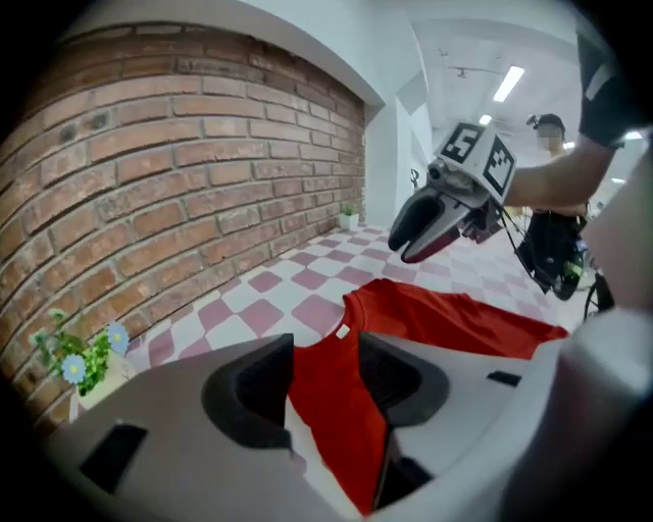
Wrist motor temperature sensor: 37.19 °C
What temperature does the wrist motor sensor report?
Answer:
37.19 °C
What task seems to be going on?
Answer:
Someone seems to be using hand-held grippers to handle or fold a red garment.
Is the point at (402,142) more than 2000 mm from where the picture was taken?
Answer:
No
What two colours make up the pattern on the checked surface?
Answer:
White and pinkish purple
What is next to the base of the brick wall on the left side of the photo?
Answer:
A potted plant with blue flowers
